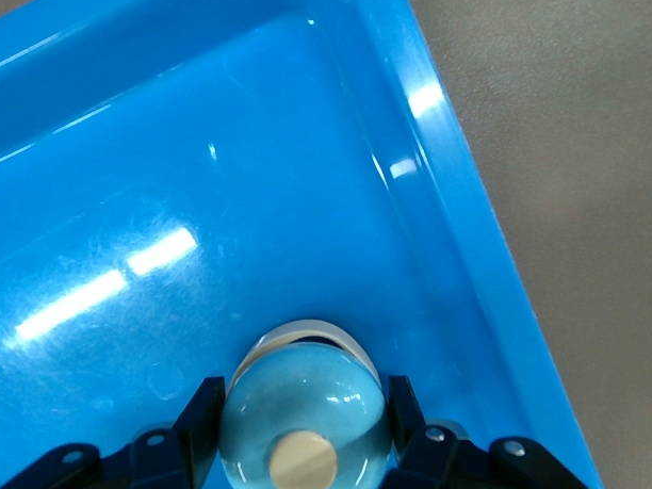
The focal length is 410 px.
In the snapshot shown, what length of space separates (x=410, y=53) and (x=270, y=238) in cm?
8.0

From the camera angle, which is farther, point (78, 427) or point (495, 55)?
point (78, 427)

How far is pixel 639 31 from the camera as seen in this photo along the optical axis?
0.476 feet

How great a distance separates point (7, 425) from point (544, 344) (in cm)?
21.4

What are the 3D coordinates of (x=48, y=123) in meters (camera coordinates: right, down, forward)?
(-0.106, -0.046, 0.157)

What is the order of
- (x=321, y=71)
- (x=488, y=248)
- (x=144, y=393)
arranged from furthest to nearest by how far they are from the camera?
(x=144, y=393)
(x=321, y=71)
(x=488, y=248)

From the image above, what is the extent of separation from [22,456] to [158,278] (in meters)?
0.101

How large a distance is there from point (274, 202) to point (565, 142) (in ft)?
0.364

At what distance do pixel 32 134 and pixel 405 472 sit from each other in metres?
0.174

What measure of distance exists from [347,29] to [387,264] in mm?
82

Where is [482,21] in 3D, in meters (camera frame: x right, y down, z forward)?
(0.057, -0.082, 0.149)

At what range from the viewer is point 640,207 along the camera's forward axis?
0.498 ft

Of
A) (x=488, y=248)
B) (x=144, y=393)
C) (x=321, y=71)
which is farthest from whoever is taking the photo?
(x=144, y=393)

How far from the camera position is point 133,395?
170mm

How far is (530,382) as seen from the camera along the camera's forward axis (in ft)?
0.428

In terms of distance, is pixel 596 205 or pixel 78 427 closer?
pixel 596 205

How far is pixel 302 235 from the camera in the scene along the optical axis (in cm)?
15.6

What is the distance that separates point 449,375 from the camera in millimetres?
157

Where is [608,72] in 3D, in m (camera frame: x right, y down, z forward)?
(0.103, -0.063, 0.147)

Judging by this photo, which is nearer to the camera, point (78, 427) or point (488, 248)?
point (488, 248)

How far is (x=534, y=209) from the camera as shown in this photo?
0.155m

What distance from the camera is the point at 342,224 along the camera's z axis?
6.09 inches

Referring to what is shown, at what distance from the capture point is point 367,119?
5.76 inches
